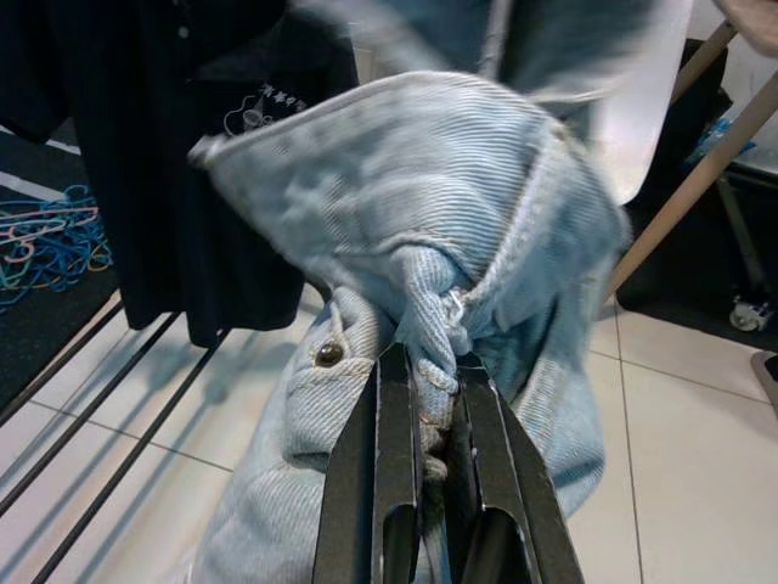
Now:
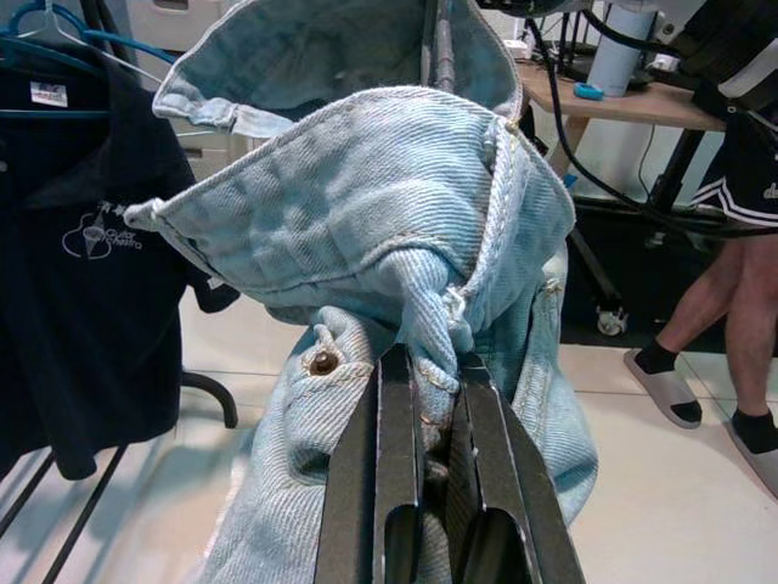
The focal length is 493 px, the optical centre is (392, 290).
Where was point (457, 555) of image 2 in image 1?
on the gripper
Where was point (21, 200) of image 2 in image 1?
[196, 69]
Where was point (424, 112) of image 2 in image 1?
moved
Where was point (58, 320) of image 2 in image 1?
[208, 192]
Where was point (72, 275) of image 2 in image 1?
hidden
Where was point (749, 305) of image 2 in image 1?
out of view
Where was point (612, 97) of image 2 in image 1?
out of view
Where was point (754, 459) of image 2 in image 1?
out of view
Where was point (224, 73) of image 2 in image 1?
out of view
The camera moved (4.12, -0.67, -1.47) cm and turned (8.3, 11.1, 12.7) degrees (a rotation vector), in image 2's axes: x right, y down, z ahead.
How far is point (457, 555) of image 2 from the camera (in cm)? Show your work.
In image 1: it moves with the camera, so can't triangulate
Depth by eye ≈ 7.5 cm
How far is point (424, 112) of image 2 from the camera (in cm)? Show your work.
In image 1: it moved, so can't triangulate
Depth by eye ≈ 10.2 cm
